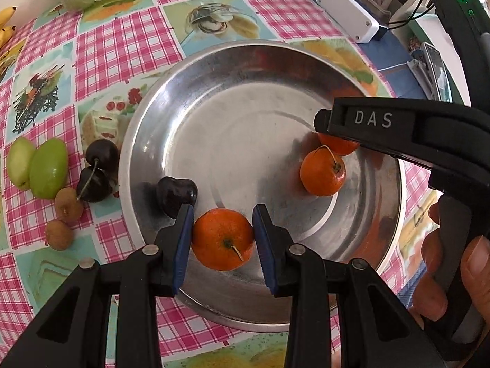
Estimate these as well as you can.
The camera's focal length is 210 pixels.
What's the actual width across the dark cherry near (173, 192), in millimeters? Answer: Approximately 27 millimeters
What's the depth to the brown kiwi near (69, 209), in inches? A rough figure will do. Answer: Approximately 5 inches
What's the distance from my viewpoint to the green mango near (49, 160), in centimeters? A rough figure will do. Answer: Approximately 13 centimeters
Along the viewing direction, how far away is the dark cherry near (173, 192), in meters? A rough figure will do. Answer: Approximately 0.14 meters
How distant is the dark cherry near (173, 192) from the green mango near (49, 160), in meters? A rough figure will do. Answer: Approximately 0.11 meters
